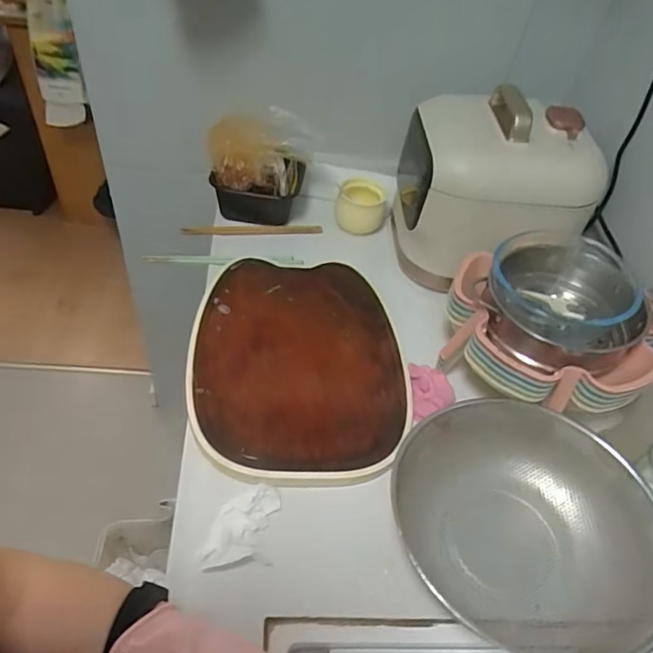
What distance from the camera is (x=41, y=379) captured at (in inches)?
62.91

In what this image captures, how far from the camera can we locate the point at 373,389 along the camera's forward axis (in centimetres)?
67.6

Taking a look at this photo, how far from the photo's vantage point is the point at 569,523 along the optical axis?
0.601 metres

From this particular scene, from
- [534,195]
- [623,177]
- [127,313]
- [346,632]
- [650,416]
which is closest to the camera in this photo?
[346,632]

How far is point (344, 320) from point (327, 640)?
0.419m

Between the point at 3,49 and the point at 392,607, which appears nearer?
the point at 392,607

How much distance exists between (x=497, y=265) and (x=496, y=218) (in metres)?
0.096

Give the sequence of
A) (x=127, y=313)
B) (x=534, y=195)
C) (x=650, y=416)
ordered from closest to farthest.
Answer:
(x=650, y=416), (x=534, y=195), (x=127, y=313)

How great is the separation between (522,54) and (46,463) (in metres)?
1.703

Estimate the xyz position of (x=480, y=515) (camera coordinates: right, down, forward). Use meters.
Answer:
(0.177, 0.220, 0.597)

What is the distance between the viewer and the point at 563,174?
72.1 centimetres

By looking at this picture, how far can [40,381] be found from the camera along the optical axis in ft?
5.239

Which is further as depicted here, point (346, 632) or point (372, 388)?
point (372, 388)

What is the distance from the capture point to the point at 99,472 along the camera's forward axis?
5.471 ft

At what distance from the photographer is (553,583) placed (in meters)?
0.557

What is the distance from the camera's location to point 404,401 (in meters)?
0.673

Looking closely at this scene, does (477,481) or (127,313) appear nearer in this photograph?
(477,481)

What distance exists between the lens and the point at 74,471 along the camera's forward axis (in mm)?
1659

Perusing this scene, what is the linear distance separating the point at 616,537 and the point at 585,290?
0.303m

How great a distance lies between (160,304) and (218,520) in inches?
46.22

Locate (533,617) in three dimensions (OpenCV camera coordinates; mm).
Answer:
(213, 302, 527)

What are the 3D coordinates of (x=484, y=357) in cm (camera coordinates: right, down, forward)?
(19.6, 4.1, 66.3)

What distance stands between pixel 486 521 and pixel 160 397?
121.7cm
